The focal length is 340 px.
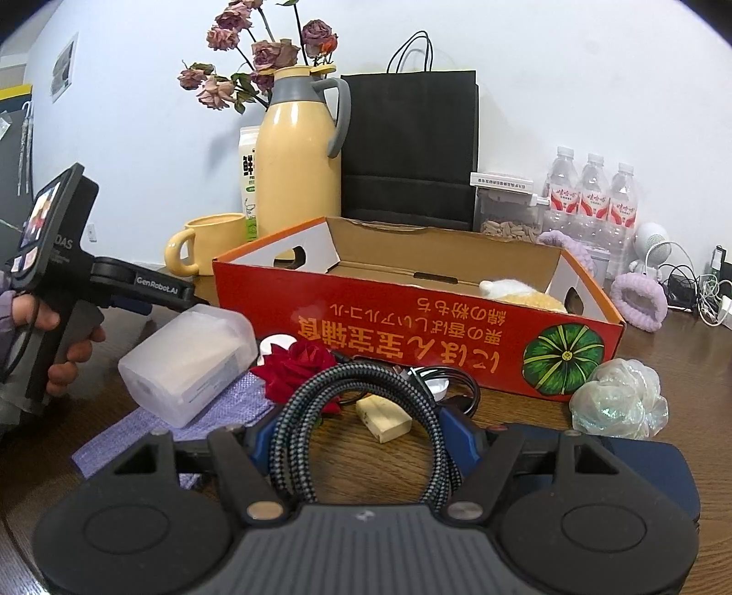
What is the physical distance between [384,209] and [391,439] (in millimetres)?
476

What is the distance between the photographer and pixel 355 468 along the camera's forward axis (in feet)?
0.579

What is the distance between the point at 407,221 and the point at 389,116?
0.644 ft

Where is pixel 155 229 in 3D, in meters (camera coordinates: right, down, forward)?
(-0.739, -0.354, 0.989)

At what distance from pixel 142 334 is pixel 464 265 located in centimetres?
39.4

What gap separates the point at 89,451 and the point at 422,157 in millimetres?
583

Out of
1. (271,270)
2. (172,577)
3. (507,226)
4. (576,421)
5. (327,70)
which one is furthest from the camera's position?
(507,226)

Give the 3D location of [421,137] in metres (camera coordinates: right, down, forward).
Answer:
(0.092, -0.324, 0.501)

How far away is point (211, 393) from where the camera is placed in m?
0.194

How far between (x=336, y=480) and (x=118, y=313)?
0.364 m

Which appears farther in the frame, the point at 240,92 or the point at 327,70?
the point at 240,92

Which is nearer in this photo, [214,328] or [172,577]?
[172,577]

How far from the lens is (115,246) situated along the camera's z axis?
1.136 m

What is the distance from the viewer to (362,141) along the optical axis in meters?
0.548

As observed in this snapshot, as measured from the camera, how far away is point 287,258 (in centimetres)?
38.2

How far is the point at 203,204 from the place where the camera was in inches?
34.18

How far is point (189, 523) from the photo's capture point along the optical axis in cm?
4.7

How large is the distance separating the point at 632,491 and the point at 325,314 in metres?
0.226

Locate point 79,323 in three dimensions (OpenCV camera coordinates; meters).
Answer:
(-0.218, -0.005, 0.190)

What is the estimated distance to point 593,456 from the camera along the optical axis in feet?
0.234

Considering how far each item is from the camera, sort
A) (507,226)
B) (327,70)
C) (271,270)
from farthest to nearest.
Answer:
1. (507,226)
2. (327,70)
3. (271,270)

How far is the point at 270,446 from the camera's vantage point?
0.107m

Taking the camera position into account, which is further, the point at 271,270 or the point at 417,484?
the point at 271,270
